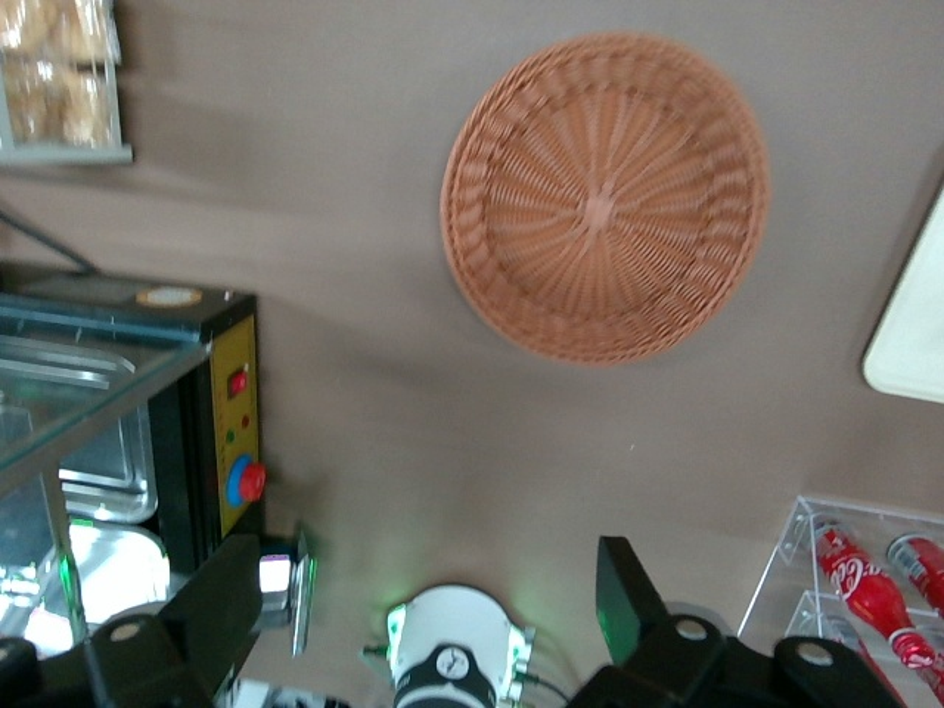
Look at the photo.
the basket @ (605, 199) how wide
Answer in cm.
Something like 29 cm.
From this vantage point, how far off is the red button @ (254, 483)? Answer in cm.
It's about 64 cm away.
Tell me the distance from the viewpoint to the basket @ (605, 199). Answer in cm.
55 cm, roughly.
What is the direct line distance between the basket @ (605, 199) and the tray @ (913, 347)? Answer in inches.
They're about 14 in apart.
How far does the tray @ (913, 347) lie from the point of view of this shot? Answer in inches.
It's 23 in away.
